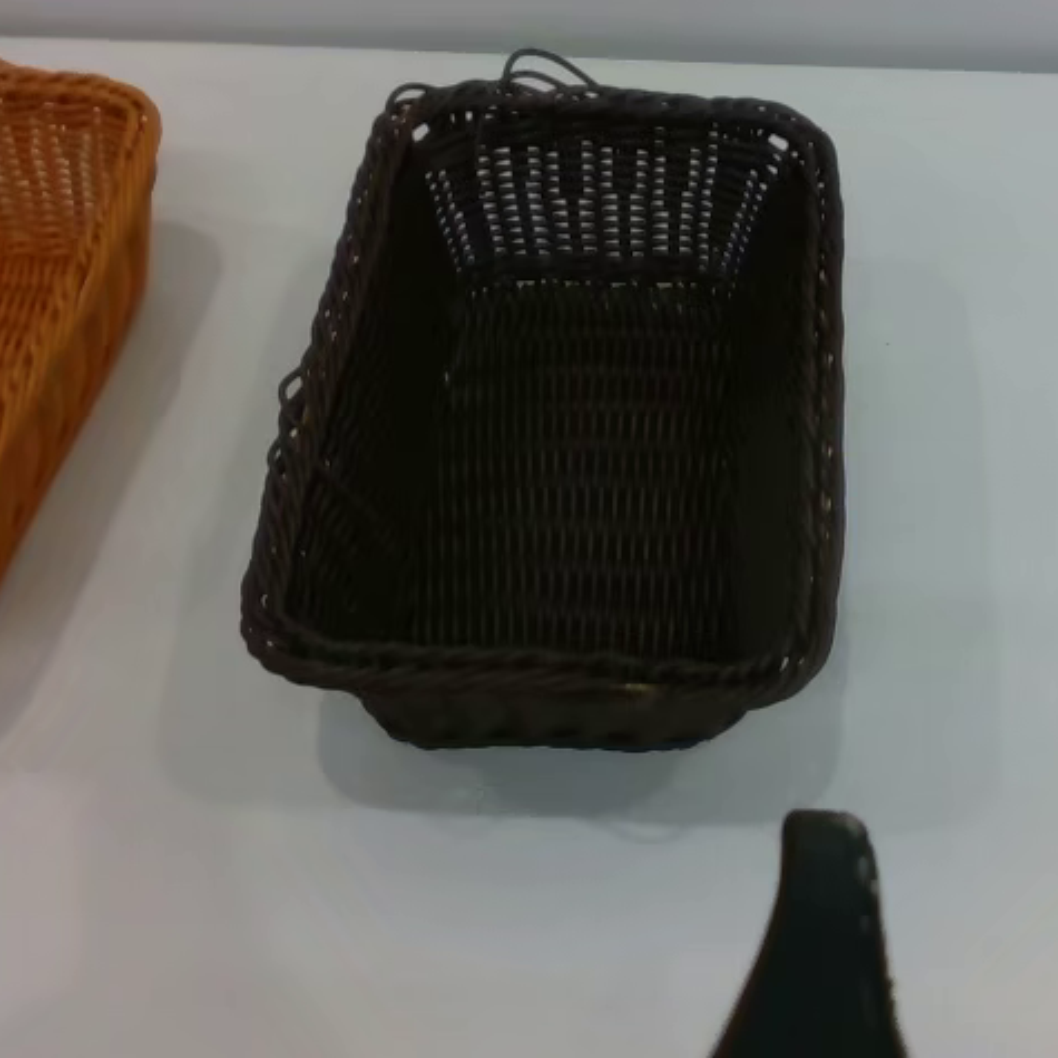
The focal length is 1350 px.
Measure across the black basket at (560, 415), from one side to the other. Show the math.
True size ≈ 20.7 cm
Edge pixels: (298, 364), (843, 470)
Apparent size = √((843 - 298)² + (470 - 364)²) = 555 px
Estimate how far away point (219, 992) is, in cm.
47.3
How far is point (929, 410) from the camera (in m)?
0.610
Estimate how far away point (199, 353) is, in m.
0.649
